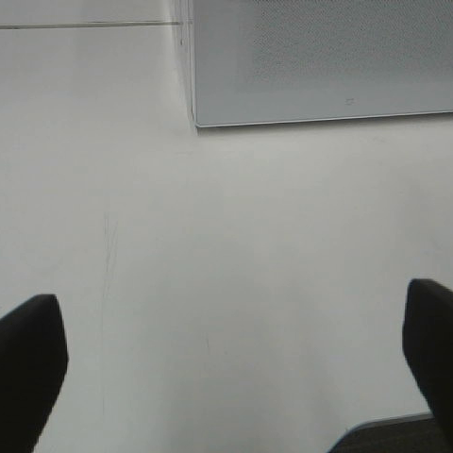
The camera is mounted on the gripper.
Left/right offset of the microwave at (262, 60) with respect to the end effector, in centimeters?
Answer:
right 3.1 centimeters
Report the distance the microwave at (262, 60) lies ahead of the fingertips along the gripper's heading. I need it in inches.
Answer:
15.2 inches
